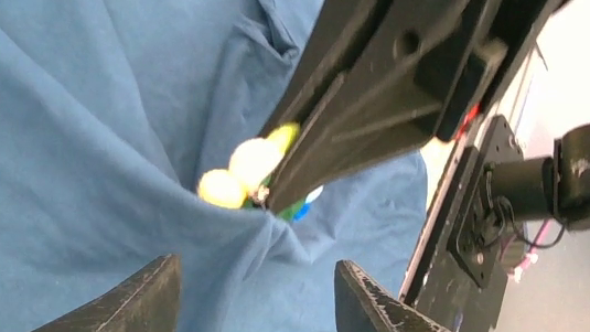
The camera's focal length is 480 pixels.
If the gripper were to line up with the cloth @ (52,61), would it shift left or right? Answer: left
Would the hand remain short of the cloth following a 5 centimetres forward move along its axis? Answer: Yep
